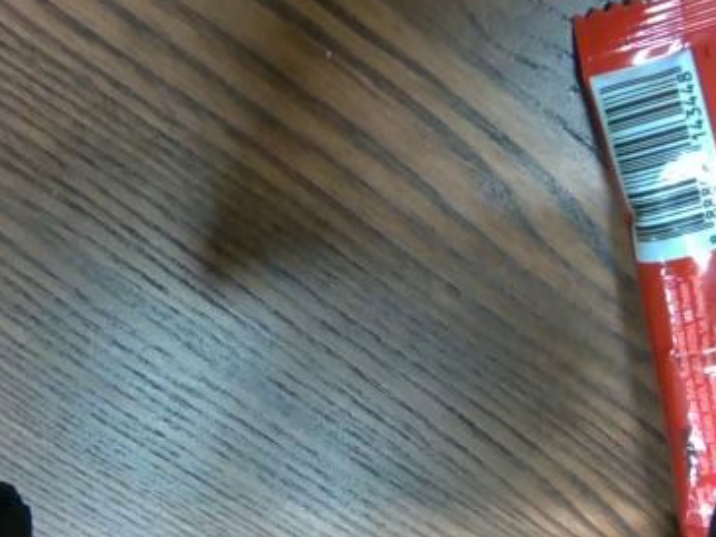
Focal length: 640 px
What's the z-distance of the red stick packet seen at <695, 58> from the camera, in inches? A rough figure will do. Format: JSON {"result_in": 4}
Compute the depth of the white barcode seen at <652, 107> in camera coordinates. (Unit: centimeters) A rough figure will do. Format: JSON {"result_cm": 10}
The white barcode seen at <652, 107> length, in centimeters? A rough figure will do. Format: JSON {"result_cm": 3}
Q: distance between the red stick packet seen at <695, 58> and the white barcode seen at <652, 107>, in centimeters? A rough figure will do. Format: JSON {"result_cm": 1}
